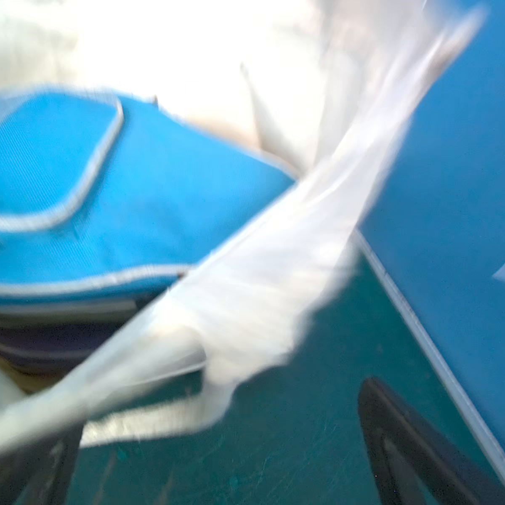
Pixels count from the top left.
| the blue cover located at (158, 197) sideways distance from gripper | left 4 cm |
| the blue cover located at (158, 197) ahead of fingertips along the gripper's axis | 12 cm |
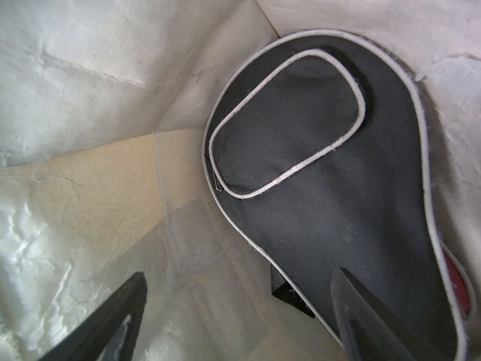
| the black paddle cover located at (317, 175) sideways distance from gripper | right 8 cm |
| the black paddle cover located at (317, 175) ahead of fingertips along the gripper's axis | 10 cm |
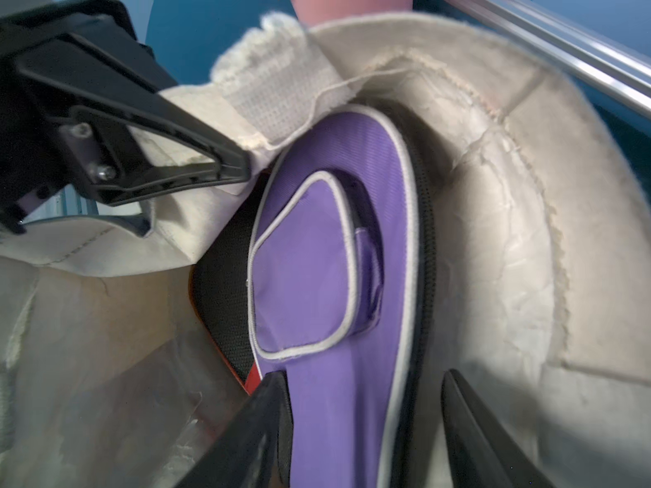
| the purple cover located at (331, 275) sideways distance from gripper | left 1 cm |
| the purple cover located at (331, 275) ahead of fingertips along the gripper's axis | 5 cm |
